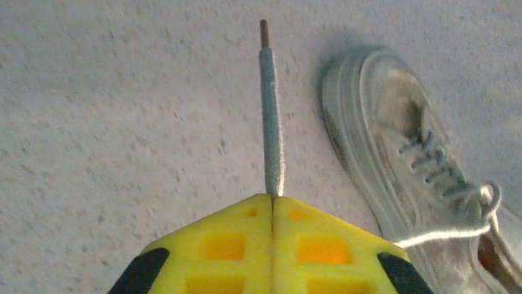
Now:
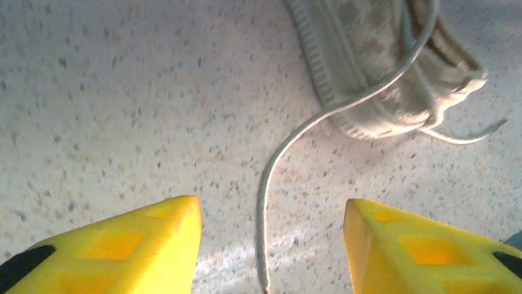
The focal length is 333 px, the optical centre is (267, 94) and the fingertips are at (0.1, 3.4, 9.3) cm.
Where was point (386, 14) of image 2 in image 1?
[464, 252]
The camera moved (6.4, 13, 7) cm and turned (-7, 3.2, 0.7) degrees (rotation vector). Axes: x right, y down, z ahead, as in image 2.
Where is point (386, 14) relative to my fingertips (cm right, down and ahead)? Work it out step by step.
In image 1: (464, 252)
Lens distortion: small
With the camera's turn undone = (464, 252) rotated by (7, -3.2, -0.7) degrees = (433, 199)
Parallax in y = 199 - 14 = 185 px
Pixels from centre = 199 - 94 = 105 px
Depth = (focal length * move down - pixels from centre * move ahead) / parallax = (333 * 13 - 105 * 7) / 185 = (4329 - 735) / 185 = 3594 / 185 = 19.4 cm
Right of the camera = (x - centre x) * depth / focal length = (386 - 267) * 19.4 / 333 = 6.9 cm
Down from the camera = (y - centre y) * depth / focal length = (14 - 94) * 19.4 / 333 = -4.7 cm
From the fingertips = (right, down, depth) - fingertips = (6.9, -4.7, 19.4) - (0.1, 3.4, 9.3) = (6.8, -8.1, 10.1) cm
Is that point where the fingertips would close? no
